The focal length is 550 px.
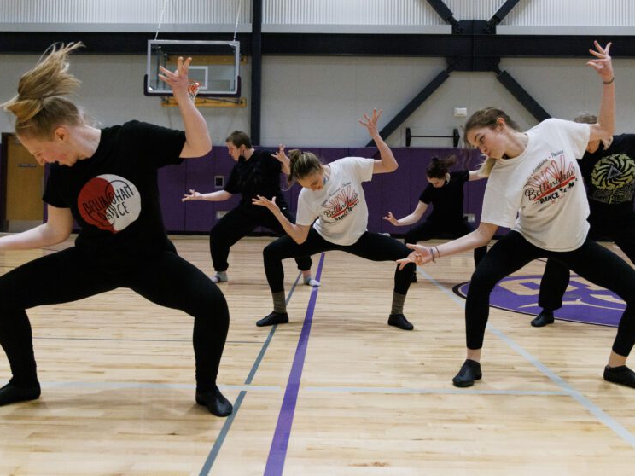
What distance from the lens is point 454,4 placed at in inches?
524

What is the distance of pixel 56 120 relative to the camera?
2.10m

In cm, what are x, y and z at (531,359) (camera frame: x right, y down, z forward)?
(125, 71, 321)

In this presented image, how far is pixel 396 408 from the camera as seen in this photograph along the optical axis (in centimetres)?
239

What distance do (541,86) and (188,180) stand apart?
29.3ft

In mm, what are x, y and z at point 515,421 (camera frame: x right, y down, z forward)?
(811, 752, 2243)

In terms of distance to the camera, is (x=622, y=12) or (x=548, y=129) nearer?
(x=548, y=129)

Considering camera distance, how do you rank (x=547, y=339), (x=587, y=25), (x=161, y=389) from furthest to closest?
1. (x=587, y=25)
2. (x=547, y=339)
3. (x=161, y=389)

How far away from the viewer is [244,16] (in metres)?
13.3

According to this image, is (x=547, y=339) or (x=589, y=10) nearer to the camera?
(x=547, y=339)

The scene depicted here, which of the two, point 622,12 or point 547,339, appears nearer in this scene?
point 547,339

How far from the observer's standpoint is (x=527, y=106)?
13.2 meters

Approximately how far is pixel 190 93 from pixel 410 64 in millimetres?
12116

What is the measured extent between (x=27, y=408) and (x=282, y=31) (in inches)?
482

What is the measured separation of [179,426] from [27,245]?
1.03m

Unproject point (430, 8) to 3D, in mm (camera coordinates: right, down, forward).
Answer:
(2745, -5586, 13321)

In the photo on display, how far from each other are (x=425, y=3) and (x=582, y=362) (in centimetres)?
1204

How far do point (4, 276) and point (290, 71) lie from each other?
39.6 feet

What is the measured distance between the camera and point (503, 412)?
2348 mm

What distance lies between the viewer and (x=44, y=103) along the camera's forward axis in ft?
6.80

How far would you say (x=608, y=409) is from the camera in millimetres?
2399

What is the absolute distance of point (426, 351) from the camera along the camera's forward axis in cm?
338

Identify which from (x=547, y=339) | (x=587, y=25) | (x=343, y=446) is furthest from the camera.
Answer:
(x=587, y=25)
